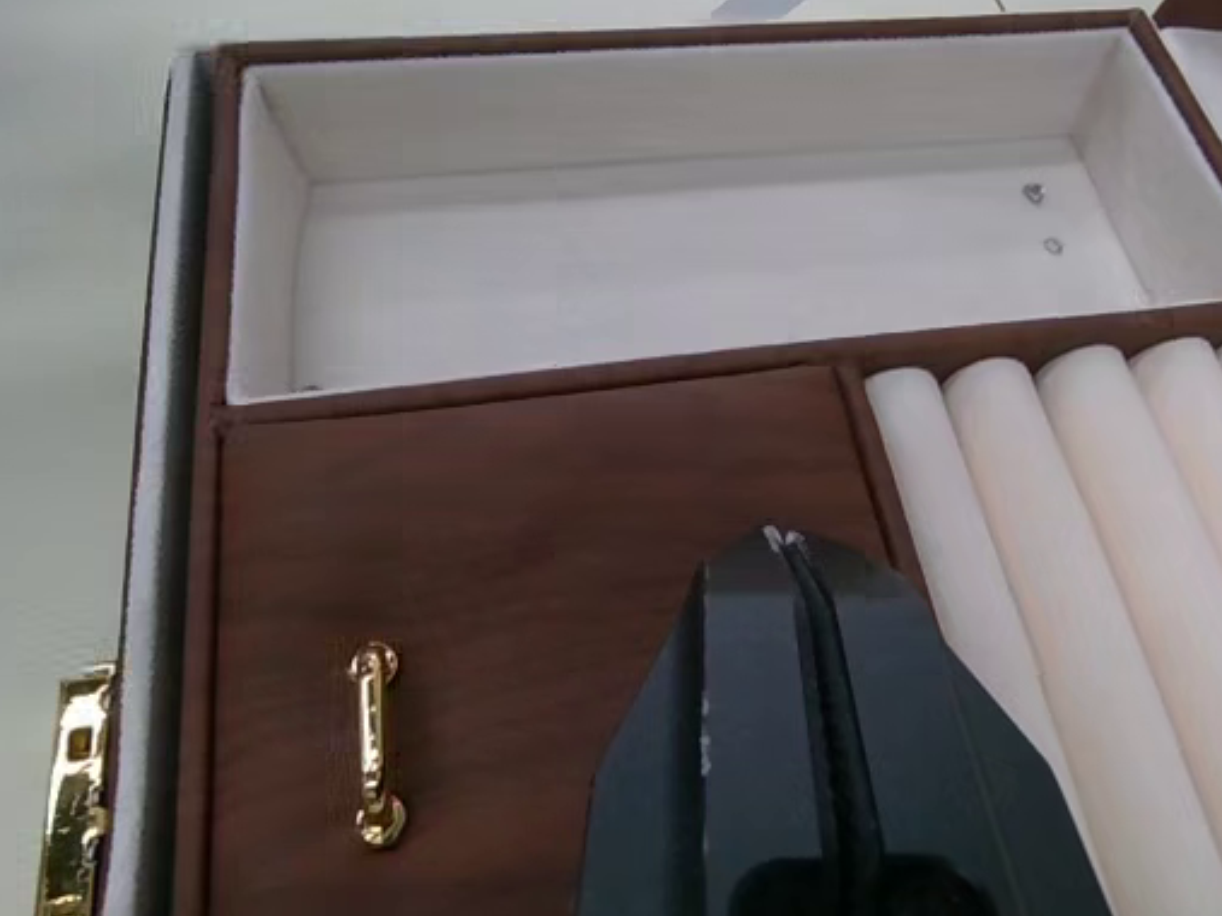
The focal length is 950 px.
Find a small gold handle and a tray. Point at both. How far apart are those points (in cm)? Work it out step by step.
Small gold handle: pixel (372, 746), depth ≈ 9.5 cm
Tray: pixel (541, 601), depth ≈ 10.5 cm
Gap across the image ≈ 2.0 cm
Depth gap = 10.5 - 9.5 = 1.0 cm
Total distance = sqrt(gap across the image^2 + depth gap^2) = sqrt(2.0^2 + 1.0^2) = 2.2 cm
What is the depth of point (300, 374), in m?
0.148
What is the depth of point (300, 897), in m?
0.092
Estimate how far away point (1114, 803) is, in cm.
10.9
